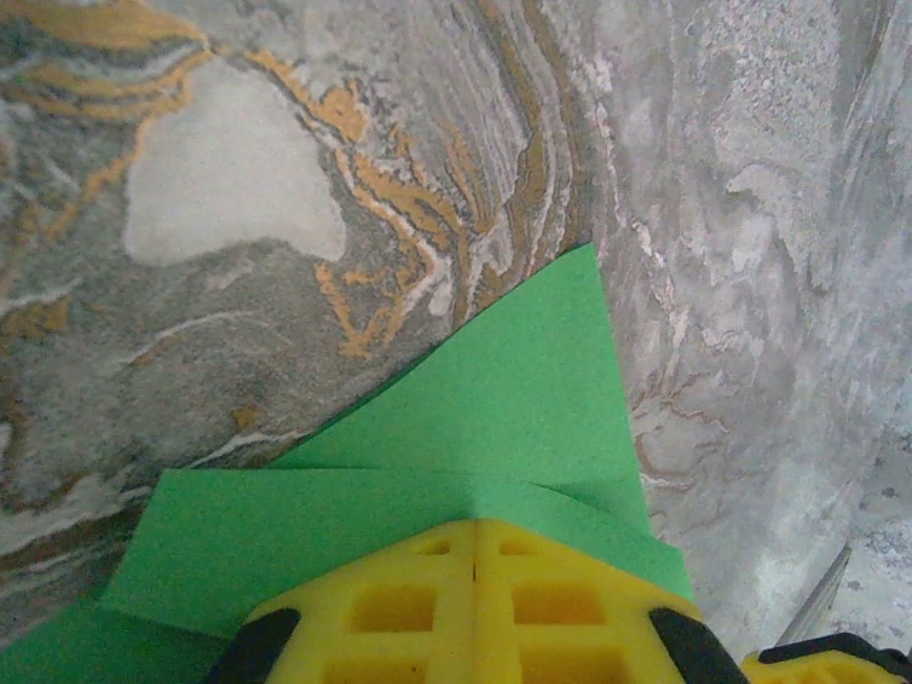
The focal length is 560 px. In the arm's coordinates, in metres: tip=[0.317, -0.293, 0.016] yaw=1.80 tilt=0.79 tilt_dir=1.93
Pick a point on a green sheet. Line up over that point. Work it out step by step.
Green sheet: at (90, 644)
Going straight down, the gripper lands at: (464, 548)
Gap right in the picture ≈ -0.051 m
Gap up in the picture ≈ 0.018 m (as if seen from straight overhead; perspective puts the point's pixel below the landing spot)
Picture right, in the arm's axes = (cos(yaw), sin(yaw)) = (cos(1.80), sin(1.80)) = (-0.227, 0.974)
Picture up, in the arm's axes = (-sin(yaw), cos(yaw)) = (-0.974, -0.227)
Move = gap right · picture right + gap up · picture up = -0.051 · (-0.227, 0.974) + 0.018 · (-0.974, -0.227) = (-0.006, -0.054) m
Target = tip + move = (0.317, -0.293) + (-0.006, -0.054) = (0.311, -0.347) m
Distance to move = √((-0.006)² + (-0.054)²) = 0.054 m
Lined up to begin with (within 0.02 m)? 0.054 ≥ 0.02, so no
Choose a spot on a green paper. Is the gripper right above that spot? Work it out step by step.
Green paper: at (225, 540)
Going straight down, the gripper lands at: (464, 548)
Gap right in the picture ≈ -0.037 m
Gap up in the picture ≈ 0.025 m
Picture right, in the arm's axes = (cos(yaw), sin(yaw)) = (cos(1.80), sin(1.80)) = (-0.227, 0.974)
Picture up, in the arm's axes = (-sin(yaw), cos(yaw)) = (-0.974, -0.227)
Move = gap right · picture right + gap up · picture up = -0.037 · (-0.227, 0.974) + 0.025 · (-0.974, -0.227) = (-0.016, -0.042) m
Target = tip + move = (0.317, -0.293) + (-0.016, -0.042) = (0.301, -0.335) m
Distance to move = √((-0.016)² + (-0.042)²) = 0.045 m
Lined up (within 0.02 m)? 0.045 ≥ 0.02, so no
